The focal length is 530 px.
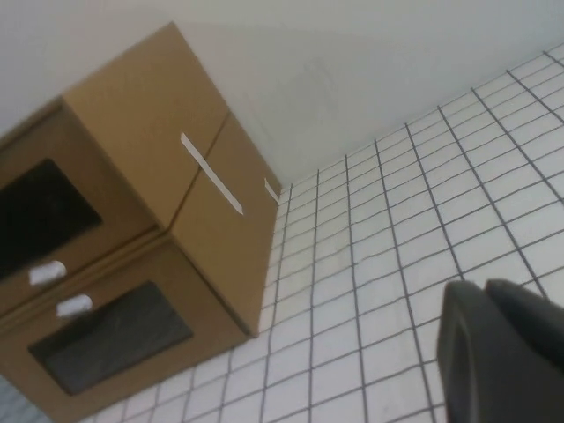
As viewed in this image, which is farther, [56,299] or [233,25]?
[233,25]

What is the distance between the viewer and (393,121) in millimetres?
684

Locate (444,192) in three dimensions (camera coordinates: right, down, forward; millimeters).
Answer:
(155, -23, 488)

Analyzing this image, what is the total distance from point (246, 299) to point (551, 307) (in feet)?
1.35

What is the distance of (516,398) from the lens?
6.9cm

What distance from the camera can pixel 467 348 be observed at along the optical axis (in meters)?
0.09

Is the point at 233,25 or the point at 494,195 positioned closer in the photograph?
the point at 494,195

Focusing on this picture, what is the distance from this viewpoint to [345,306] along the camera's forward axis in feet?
1.46

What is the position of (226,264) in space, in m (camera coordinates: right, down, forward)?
(-0.045, 0.044, 0.493)

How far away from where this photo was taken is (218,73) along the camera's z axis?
0.67m

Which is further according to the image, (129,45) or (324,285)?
(129,45)

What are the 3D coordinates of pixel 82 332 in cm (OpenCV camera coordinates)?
(-18.3, 11.0, 51.0)

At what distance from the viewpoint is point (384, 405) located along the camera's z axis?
0.34m

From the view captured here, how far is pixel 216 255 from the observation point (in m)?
0.48

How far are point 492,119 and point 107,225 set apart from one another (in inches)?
15.20

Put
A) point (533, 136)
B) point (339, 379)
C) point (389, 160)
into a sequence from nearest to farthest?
1. point (339, 379)
2. point (533, 136)
3. point (389, 160)

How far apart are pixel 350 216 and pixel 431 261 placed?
0.15m

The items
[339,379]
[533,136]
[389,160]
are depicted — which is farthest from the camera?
[389,160]

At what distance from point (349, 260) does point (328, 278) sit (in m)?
0.03

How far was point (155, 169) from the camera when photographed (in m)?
0.45

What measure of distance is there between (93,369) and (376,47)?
0.48 meters

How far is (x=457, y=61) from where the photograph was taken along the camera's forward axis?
2.091 feet

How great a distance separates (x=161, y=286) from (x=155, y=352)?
84 mm
